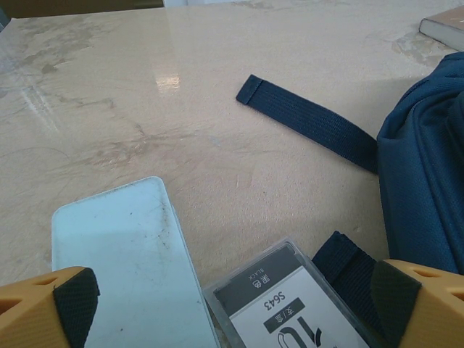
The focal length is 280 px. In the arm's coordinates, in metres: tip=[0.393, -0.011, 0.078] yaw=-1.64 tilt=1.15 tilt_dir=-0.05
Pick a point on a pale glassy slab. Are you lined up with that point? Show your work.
Pale glassy slab: pixel (119, 260)
Spot straight below the gripper: (235, 315)
Error right in the image ≈ -0.056 m
Error up in the image ≈ 0.020 m
Image right, in the arm's axes = (cos(yaw), sin(yaw)) = (cos(-1.64), sin(-1.64)) = (-0.069, -0.998)
Image up, in the arm's axes = (-sin(yaw), cos(yaw)) = (0.998, -0.069)
Move = error right · image right + error up · image up = -0.056 · (-0.069, -0.998) + 0.020 · (0.998, -0.069) = (0.024, 0.055) m
New position = tip + move = (0.393, -0.011) + (0.024, 0.055) = (0.417, 0.044) m
Distance to move = √(0.024² + 0.055²) = 0.060 m
Lined up (within 0.02 m)? 0.060 ≥ 0.02, so no
